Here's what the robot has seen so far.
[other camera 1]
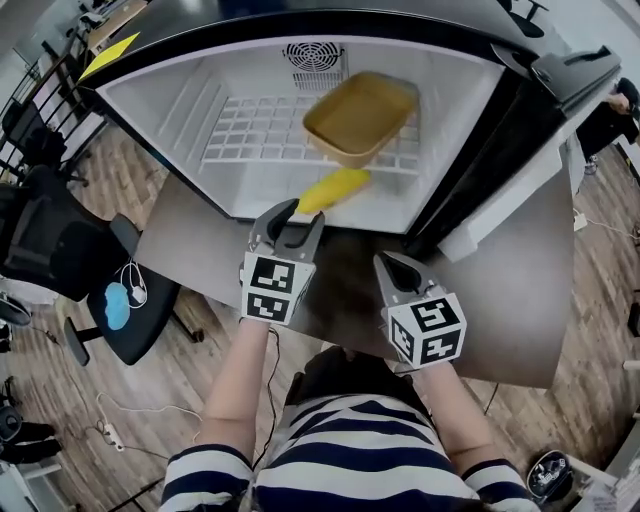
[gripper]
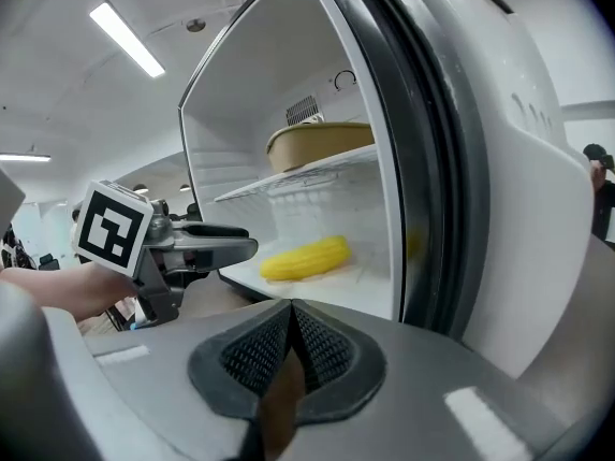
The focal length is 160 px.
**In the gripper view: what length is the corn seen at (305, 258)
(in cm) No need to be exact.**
15

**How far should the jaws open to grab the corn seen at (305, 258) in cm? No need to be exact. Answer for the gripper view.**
5

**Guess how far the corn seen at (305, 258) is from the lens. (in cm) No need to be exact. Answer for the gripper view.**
25

